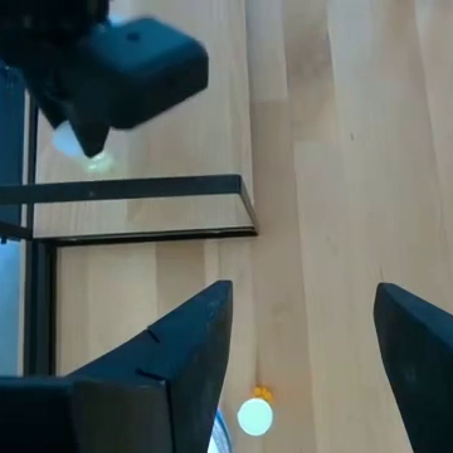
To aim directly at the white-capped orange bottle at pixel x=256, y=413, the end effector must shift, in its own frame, down.
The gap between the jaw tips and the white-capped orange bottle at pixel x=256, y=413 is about 24.9 cm.
